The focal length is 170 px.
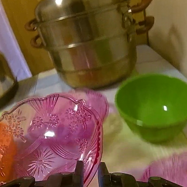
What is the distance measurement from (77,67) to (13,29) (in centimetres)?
34.6

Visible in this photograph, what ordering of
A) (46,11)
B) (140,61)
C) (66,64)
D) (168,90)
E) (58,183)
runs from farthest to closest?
(140,61) > (66,64) > (46,11) > (168,90) > (58,183)

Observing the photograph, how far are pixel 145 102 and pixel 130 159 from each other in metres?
0.126

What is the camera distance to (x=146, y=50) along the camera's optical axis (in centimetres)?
63.8

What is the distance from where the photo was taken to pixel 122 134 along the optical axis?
0.338m

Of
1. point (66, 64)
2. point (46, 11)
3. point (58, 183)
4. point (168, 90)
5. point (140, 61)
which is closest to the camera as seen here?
point (58, 183)

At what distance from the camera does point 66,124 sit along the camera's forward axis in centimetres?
20.8

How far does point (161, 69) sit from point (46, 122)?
40.7 centimetres

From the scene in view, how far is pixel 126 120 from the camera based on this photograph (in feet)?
0.883

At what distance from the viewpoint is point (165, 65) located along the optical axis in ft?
1.701

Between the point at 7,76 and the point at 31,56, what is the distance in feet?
0.458

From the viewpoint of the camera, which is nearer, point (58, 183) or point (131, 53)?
point (58, 183)

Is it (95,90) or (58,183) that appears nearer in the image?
(58,183)

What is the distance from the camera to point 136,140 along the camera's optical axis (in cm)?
31.7

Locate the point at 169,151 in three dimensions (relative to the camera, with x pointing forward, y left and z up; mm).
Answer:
(278, -138, -98)

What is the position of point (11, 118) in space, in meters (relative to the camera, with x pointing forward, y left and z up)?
(0.221, 0.114, -0.031)

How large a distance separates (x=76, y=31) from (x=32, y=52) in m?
0.324

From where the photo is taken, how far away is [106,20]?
377mm

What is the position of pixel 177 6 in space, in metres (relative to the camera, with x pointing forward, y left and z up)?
(0.400, -0.227, 0.249)

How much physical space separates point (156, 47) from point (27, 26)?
1.523ft

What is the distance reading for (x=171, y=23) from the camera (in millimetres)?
462

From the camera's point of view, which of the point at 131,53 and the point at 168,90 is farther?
the point at 131,53

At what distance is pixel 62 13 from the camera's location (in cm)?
37.3
